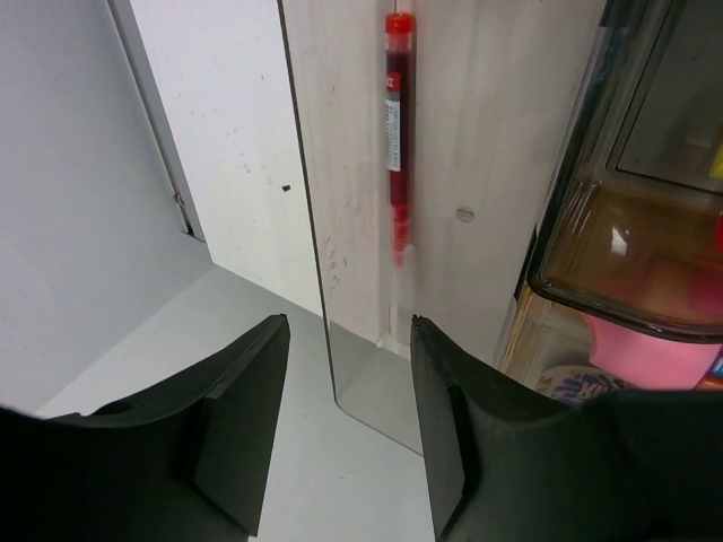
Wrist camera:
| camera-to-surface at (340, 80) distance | 0.149 metres |
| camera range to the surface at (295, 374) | 0.406 metres |
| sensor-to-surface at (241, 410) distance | 0.095 metres |
